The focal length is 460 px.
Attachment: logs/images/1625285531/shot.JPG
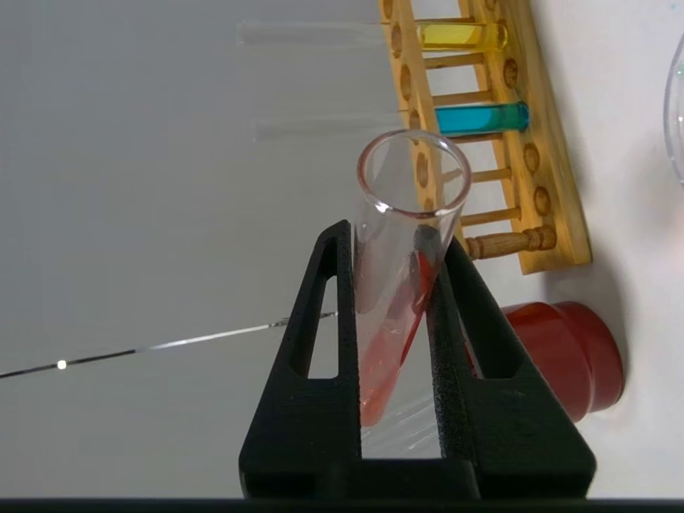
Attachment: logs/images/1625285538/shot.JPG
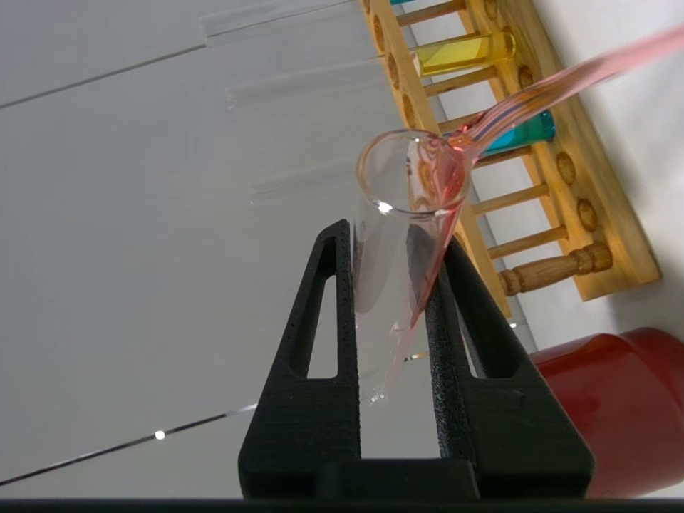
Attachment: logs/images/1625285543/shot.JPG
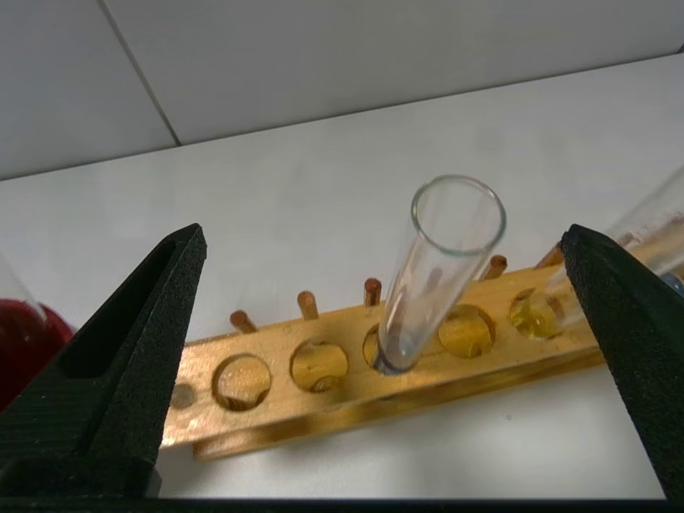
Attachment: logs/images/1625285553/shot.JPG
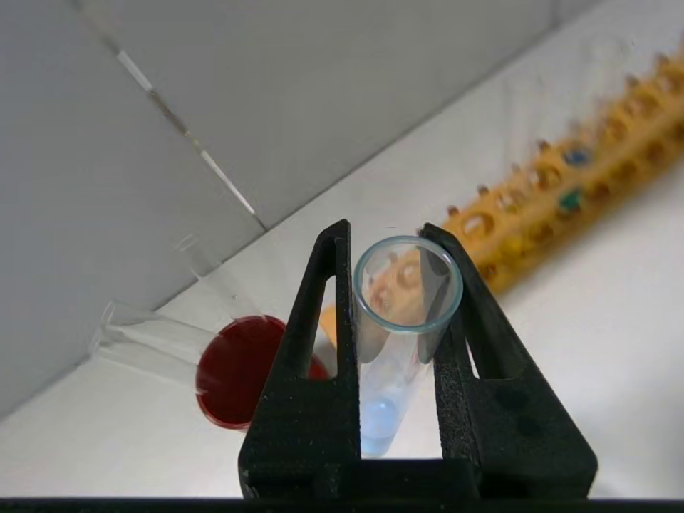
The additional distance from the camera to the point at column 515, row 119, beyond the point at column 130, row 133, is 107 millimeters.
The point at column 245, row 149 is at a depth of 427 millimeters.
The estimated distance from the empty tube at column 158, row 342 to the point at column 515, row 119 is 441 millimeters.
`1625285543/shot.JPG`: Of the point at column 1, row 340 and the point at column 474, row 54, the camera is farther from the point at column 474, row 54.
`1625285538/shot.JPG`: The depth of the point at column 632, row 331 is 248 millimeters.
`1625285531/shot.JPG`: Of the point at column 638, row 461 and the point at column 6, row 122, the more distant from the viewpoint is the point at column 6, row 122.
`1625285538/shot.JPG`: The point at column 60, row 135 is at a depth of 505 millimeters.
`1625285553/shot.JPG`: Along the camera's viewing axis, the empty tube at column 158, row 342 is 487 millimeters out.
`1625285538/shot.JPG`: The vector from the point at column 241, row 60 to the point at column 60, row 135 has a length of 215 millimeters.
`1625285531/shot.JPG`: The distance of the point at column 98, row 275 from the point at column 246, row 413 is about 196 millimeters.
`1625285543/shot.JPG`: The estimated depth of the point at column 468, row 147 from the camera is 330 millimeters.
